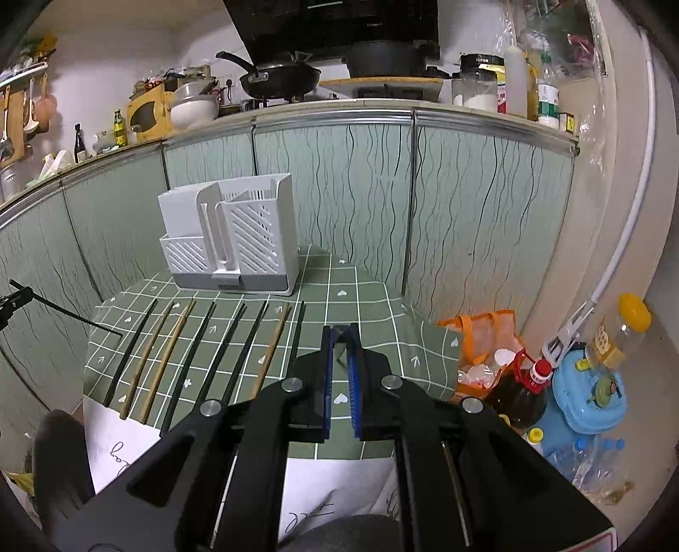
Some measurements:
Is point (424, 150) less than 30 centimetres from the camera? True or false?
False
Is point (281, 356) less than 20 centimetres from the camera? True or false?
False
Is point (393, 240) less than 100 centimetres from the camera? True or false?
True
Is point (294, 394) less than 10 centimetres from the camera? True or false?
True
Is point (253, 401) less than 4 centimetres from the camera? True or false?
False
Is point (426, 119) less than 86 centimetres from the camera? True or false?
True
